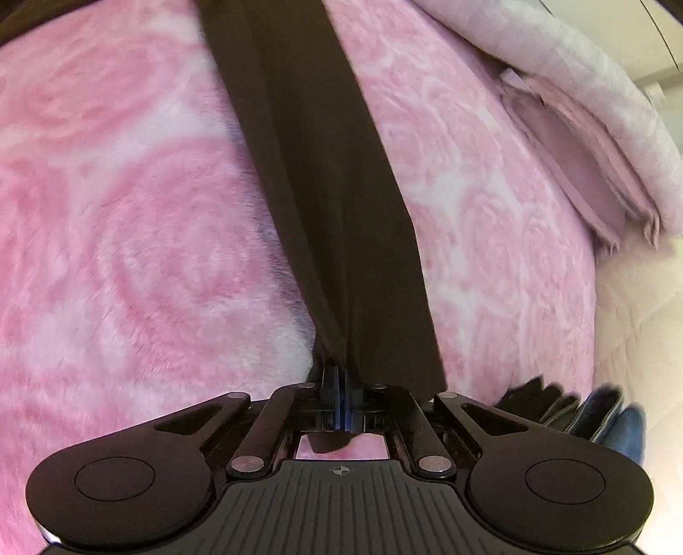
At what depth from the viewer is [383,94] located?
0.26 metres

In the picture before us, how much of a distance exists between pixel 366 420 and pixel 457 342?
0.17 metres

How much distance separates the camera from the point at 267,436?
67 mm

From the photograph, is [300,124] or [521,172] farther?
[521,172]

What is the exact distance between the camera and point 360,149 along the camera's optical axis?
0.632 ft

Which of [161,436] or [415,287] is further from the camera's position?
[415,287]

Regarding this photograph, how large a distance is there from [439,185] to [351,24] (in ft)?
0.72

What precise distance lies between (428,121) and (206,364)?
0.983ft

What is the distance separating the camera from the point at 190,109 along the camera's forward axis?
163mm

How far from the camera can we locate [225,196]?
0.17m

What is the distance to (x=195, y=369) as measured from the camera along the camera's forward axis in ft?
0.47

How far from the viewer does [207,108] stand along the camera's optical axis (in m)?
0.17

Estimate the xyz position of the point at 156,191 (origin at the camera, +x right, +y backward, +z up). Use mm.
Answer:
(-95, -147, 58)

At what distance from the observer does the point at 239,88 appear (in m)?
0.16

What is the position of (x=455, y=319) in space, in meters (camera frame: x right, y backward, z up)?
(0.096, -0.243, -0.016)

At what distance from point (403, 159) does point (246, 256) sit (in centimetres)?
16.4

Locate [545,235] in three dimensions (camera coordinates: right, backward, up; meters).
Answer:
(0.304, -0.383, 0.091)

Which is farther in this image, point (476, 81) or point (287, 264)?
point (476, 81)

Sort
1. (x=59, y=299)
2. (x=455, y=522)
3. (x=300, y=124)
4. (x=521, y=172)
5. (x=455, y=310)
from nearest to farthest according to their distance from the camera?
(x=455, y=522)
(x=59, y=299)
(x=300, y=124)
(x=455, y=310)
(x=521, y=172)

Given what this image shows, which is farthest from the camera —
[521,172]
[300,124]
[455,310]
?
[521,172]

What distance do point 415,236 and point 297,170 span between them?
10.7cm

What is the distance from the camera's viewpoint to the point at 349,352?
0.17 meters

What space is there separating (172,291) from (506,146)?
45.4 cm
